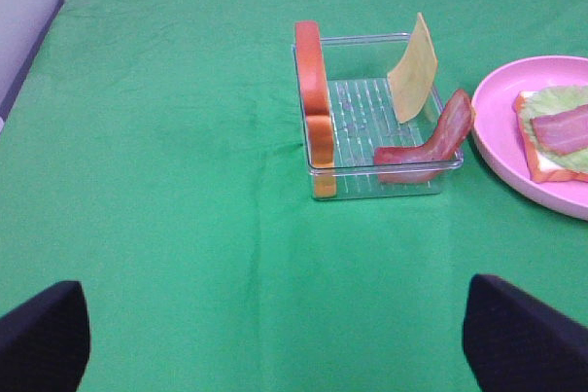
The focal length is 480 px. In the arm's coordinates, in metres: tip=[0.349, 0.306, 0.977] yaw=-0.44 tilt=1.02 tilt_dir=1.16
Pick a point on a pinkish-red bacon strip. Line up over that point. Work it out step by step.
Pinkish-red bacon strip: pixel (561, 132)
Where the gripper would land: below the image
Error right in the image ≈ 0.261 m
Error up in the image ≈ 0.261 m
Image right, in the arm's axes = (cos(yaw), sin(yaw)) = (cos(-0.44), sin(-0.44)) = (0.905, -0.426)
Image up, in the arm's axes = (-sin(yaw), cos(yaw)) = (0.426, 0.905)
Move = error right · image right + error up · image up = 0.261 · (0.905, -0.426) + 0.261 · (0.426, 0.905) = (0.347, 0.125) m
New position = tip + move = (0.349, 0.306) + (0.347, 0.125) = (0.696, 0.431) m
Distance to move = √(0.347² + 0.125²) = 0.369 m
Lined up to begin with (within 0.02 m)? 0.369 ≥ 0.02, so no
